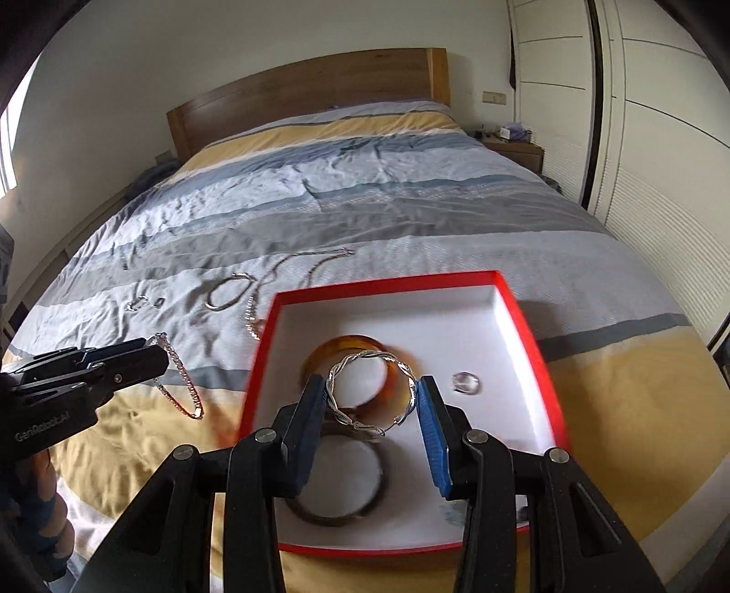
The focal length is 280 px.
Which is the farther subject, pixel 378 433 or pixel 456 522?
pixel 378 433

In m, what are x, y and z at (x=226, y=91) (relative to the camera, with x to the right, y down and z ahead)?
(-0.915, -1.379, 1.185)

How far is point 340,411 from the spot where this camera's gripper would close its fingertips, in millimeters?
75

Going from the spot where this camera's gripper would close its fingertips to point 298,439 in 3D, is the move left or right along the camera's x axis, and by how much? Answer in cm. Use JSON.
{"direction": "left", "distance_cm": 2.3}

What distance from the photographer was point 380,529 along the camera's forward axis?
136 mm

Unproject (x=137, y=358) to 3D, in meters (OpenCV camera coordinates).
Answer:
(-0.130, 0.026, 0.113)

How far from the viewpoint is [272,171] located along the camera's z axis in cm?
75.9

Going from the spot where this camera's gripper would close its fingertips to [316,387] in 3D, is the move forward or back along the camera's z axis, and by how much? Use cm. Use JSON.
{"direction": "back", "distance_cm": 2.1}

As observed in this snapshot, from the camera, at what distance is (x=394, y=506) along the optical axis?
0.146 m

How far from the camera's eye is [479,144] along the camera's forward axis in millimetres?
809

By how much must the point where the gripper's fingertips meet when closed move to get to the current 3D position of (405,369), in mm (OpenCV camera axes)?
(25, 10, 87)

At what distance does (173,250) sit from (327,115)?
115.6 centimetres

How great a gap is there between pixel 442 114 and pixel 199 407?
1.472 meters

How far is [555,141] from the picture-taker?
3.550 ft

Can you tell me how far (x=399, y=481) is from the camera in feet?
0.518

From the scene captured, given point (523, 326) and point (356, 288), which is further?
point (356, 288)

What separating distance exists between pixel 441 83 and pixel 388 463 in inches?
72.39

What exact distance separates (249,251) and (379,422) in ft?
1.050

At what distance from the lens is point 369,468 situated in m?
0.166

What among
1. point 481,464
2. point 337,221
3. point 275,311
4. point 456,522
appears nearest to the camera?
point 481,464

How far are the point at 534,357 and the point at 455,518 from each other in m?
0.121

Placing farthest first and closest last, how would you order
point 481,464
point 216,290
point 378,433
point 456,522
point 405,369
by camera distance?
1. point 216,290
2. point 405,369
3. point 378,433
4. point 456,522
5. point 481,464

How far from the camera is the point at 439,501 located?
145 mm

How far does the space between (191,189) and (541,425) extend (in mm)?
1181

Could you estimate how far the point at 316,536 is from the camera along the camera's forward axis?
13.3 cm

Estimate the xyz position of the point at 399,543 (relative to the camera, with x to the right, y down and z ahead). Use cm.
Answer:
(1.7, 14.2, 12.7)
